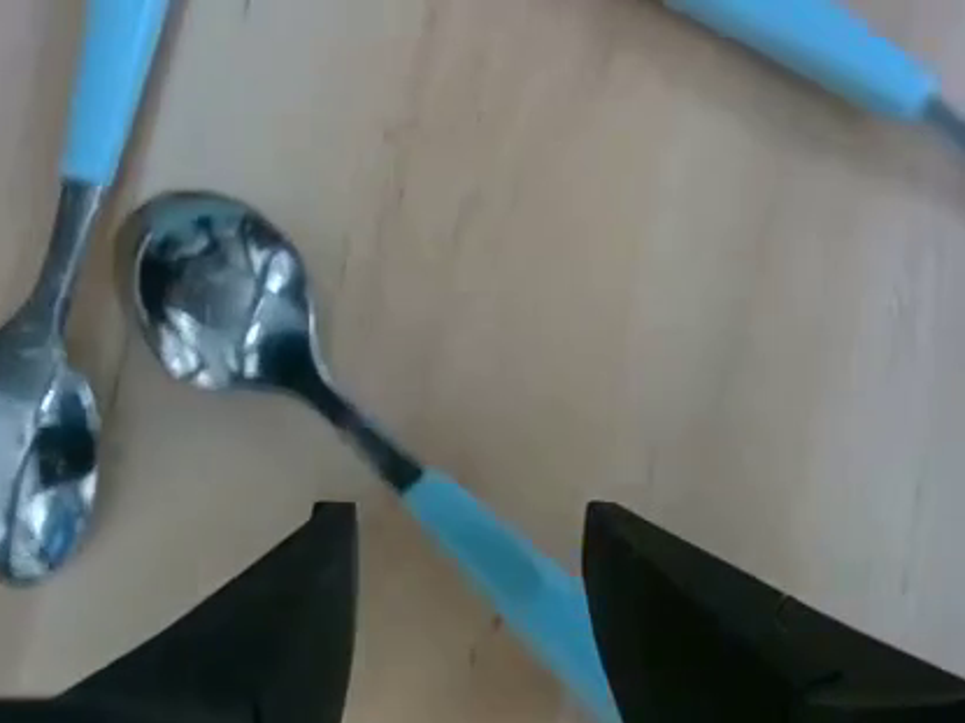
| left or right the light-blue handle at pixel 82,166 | left |
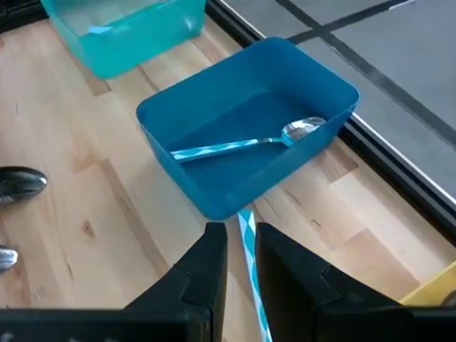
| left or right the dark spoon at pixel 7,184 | left |
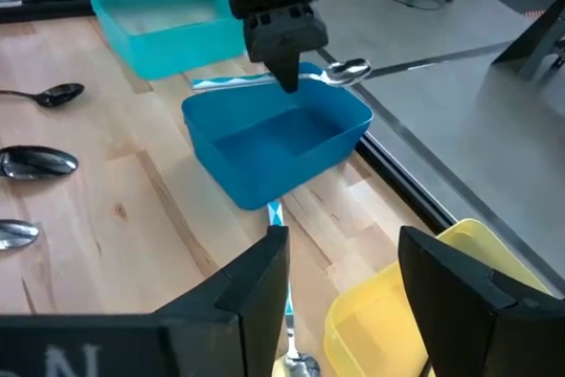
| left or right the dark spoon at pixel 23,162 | left |
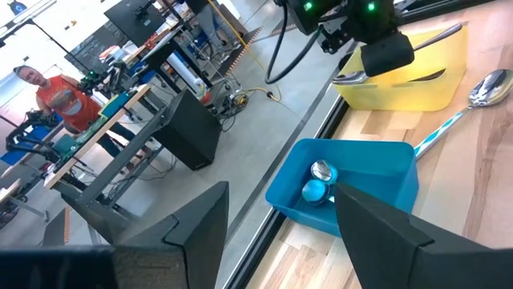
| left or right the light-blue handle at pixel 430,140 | right |
